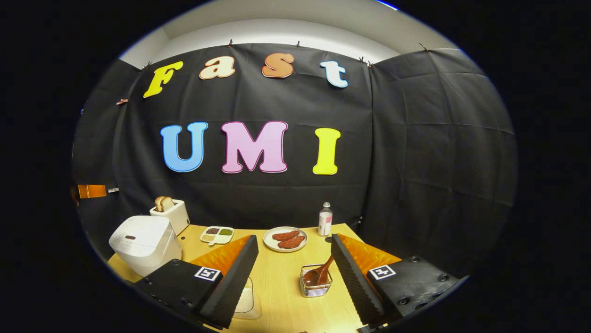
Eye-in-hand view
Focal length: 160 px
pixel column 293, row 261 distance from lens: 46.6 cm
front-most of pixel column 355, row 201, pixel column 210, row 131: pixel column 210, row 131
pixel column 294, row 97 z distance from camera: 83.8 cm
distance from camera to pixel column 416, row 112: 64.0 cm
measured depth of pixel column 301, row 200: 87.6 cm
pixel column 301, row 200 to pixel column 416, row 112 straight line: 95.1 cm
